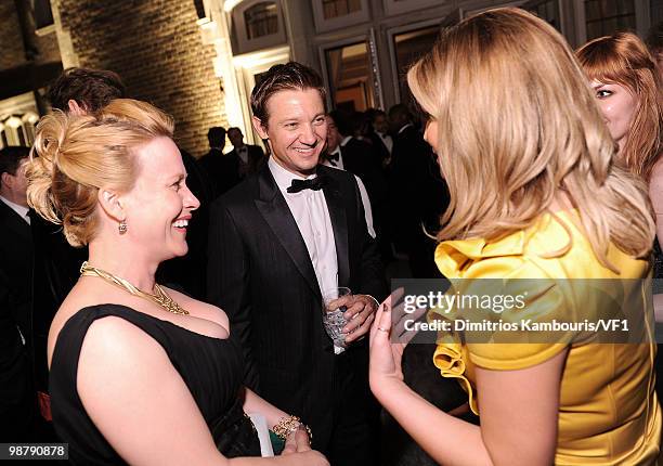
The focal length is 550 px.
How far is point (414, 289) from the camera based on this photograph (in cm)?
150

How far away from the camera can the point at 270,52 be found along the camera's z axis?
8.80 metres

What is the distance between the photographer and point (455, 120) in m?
1.03

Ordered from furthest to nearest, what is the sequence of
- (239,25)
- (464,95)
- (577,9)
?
(239,25) → (577,9) → (464,95)

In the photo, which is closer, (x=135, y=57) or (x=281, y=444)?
(x=281, y=444)

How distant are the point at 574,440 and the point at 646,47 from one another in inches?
68.2

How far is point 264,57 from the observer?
8898mm

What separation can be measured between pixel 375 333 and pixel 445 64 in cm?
59

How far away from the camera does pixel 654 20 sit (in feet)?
19.5

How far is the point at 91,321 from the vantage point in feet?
3.69

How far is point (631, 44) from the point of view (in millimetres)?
2023

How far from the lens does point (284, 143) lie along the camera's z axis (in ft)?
7.07

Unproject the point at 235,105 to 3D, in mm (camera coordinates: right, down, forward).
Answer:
(-1577, -2094, 9078)

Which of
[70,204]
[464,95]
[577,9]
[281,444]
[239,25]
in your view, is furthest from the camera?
[239,25]

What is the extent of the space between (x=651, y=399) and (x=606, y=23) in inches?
249

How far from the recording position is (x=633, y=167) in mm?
2092

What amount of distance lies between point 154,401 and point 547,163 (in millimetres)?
877

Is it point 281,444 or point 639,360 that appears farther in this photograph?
point 281,444

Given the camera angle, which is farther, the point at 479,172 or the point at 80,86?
the point at 80,86

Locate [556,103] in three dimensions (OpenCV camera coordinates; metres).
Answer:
(0.40, -0.23, 0.99)

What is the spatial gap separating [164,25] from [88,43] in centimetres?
198

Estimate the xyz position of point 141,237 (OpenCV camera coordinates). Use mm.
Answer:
(-464, 12, 1346)

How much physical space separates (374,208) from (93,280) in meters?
4.43
